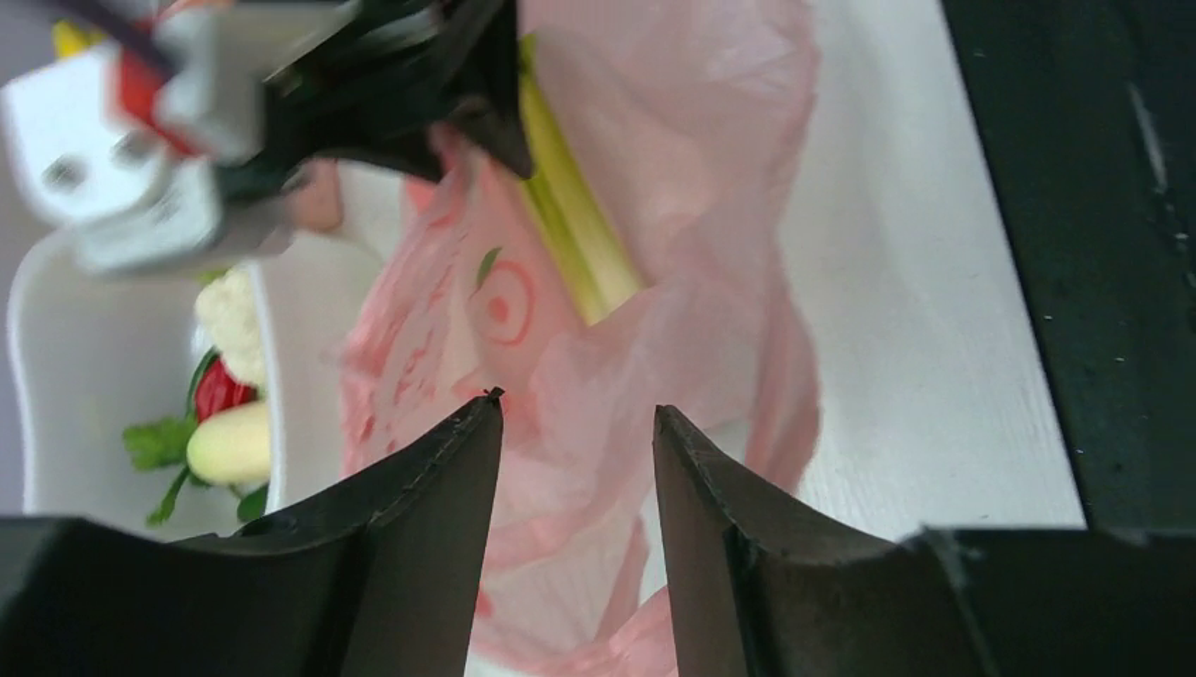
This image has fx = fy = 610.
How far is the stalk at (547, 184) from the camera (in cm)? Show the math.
True span ~ 4.3 cm
Opposite edges: (523, 195), (579, 171)
Span in pixels = sqrt((579 - 523)**2 + (195 - 171)**2) = 61 px
Distance from the camera = focal length * true span / span in pixels = 610 * 4.3 / 61 = 43.0 cm
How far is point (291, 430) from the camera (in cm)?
37.0
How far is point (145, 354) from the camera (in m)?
0.594
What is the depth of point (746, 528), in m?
0.075
